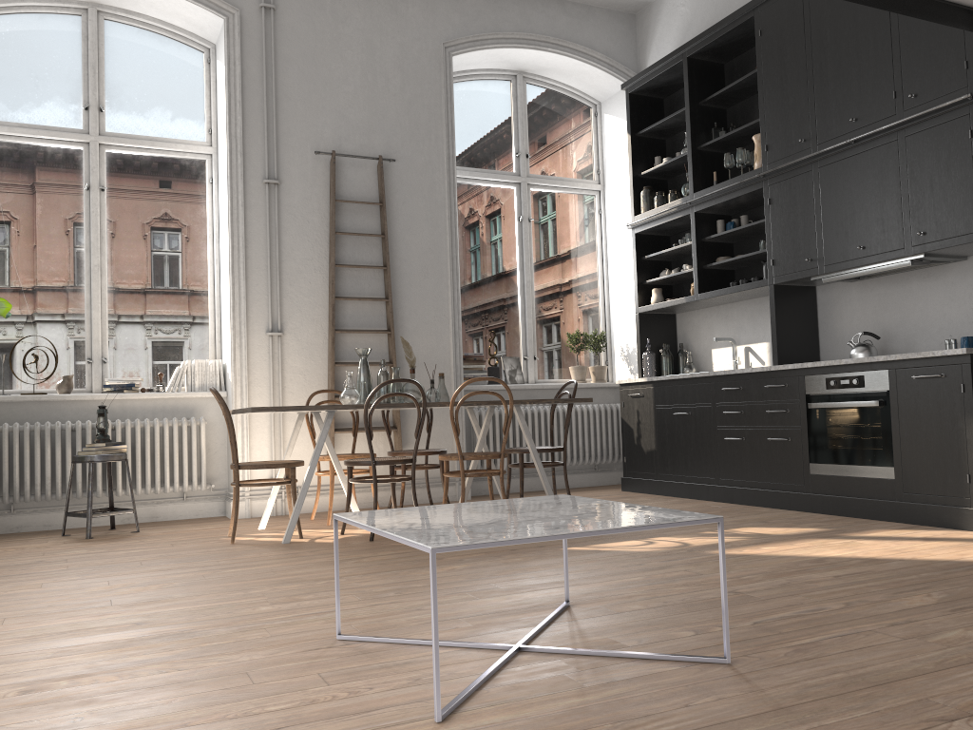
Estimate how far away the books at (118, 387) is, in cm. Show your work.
Endpoints: (103, 388), (138, 386)
Real size ~ 25.9 cm
Size in the image = sqrt((138 - 103)**2 + (388 - 386)**2) = 35 px
Focal length ~ 840 px
Distance = focal length * real size / size in the image = 840 * 25.9 / 35 = 621.6 cm
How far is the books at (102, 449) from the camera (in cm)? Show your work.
Endpoints: (77, 452), (127, 451)
Real size ~ 33.1 cm
Size in the image = sqrt((127 - 77)**2 + (452 - 451)**2) = 50 px
Distance = focal length * real size / size in the image = 840 * 33.1 / 50 = 556.1 cm
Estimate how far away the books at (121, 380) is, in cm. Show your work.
Endpoints: (103, 380), (143, 380)
Real size ~ 28.9 cm
Size in the image = 143 - 103 = 40 px
Distance = focal length * real size / size in the image = 840 * 28.9 / 40 = 606.9 cm
